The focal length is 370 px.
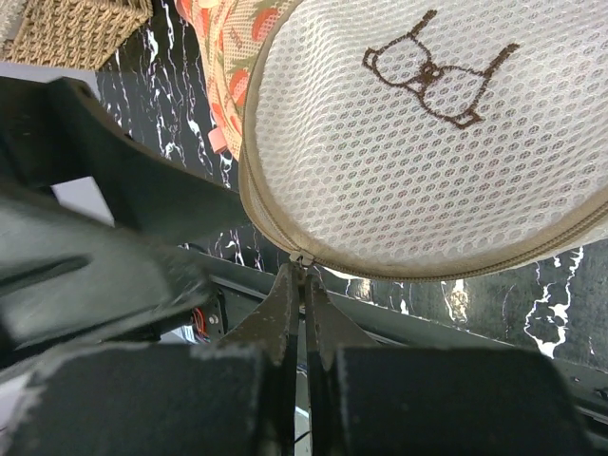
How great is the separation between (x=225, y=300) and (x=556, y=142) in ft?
1.492

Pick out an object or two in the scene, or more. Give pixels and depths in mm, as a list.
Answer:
- bag (427, 142): 131 mm

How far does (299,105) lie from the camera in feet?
0.506

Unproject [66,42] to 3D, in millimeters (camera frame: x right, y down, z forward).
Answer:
(-346, -273, 528)

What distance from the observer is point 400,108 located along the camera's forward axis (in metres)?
0.139

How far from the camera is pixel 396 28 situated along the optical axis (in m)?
0.151

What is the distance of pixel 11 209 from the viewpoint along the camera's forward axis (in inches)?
3.84

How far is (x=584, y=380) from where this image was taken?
1.25 inches

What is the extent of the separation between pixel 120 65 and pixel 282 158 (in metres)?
0.578

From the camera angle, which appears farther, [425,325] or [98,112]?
[425,325]

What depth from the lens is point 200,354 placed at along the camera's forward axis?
3.4cm

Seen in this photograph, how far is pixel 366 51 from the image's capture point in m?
0.152

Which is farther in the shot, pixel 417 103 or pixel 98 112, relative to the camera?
pixel 98 112

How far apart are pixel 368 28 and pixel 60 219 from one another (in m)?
0.136

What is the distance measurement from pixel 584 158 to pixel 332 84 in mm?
92

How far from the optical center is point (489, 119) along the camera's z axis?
126mm

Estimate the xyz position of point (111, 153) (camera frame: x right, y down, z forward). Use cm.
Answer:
(-9.9, -4.0, 18.7)

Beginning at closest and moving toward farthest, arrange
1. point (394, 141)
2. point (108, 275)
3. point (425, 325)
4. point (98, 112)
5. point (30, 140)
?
point (108, 275)
point (394, 141)
point (30, 140)
point (98, 112)
point (425, 325)
